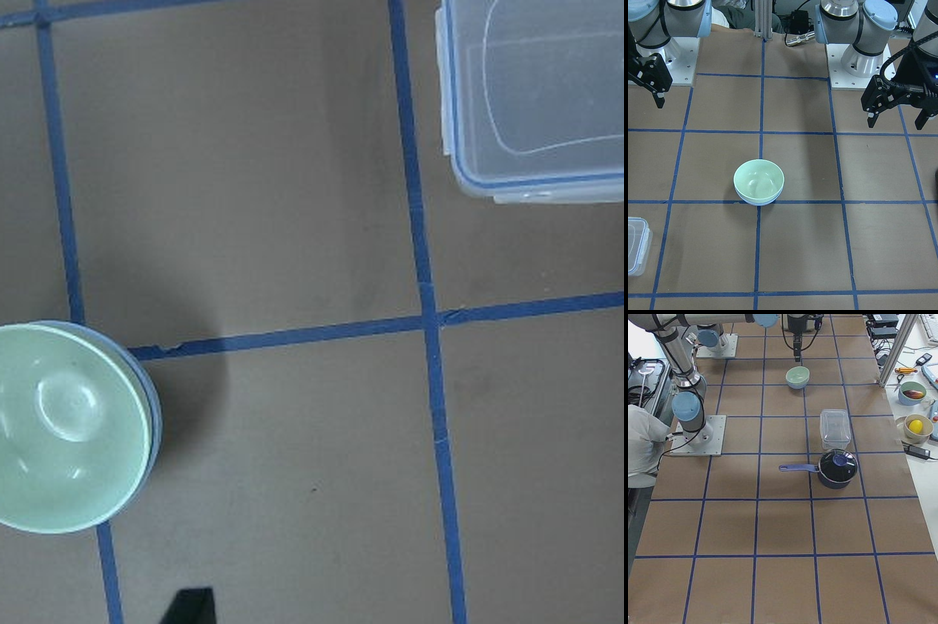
Side offset from my fingertips to the green bowl at (36,427)? Round it.
Answer:
Left: 25 cm.
How much reach is still needed along the approach axis to get level with the green bowl at (36,427)? Round it.
Answer:
Around 32 cm.
